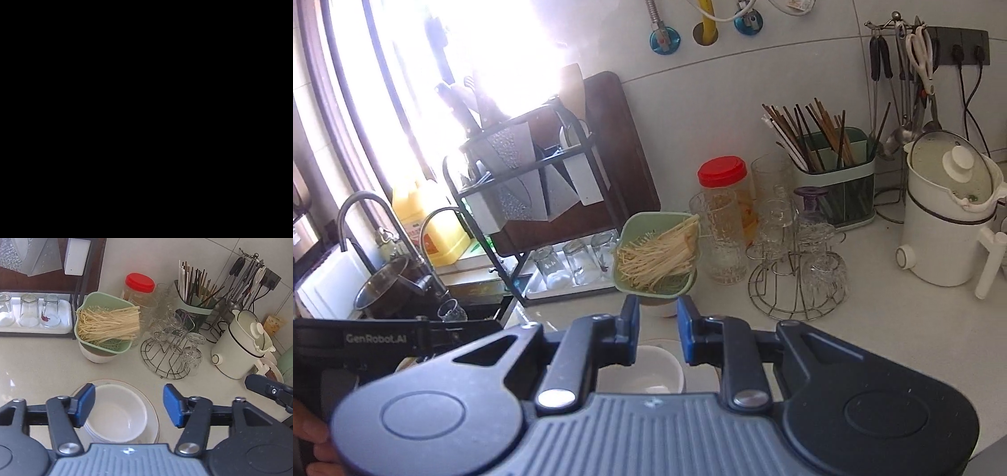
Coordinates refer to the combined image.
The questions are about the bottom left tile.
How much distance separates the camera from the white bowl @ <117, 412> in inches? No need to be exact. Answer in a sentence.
The range from the camera to the white bowl @ <117, 412> is 16in.
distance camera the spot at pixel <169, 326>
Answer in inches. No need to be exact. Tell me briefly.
The depth of the spot at pixel <169, 326> is 23in.
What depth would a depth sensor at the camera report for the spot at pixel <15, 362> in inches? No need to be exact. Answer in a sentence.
From where the picture was taken, the spot at pixel <15, 362> is about 16in away.
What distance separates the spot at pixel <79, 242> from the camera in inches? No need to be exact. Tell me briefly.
The scene depth at the spot at pixel <79, 242> is 14in.
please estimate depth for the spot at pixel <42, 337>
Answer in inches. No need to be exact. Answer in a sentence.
By my estimate, the spot at pixel <42, 337> is 20in from the camera.
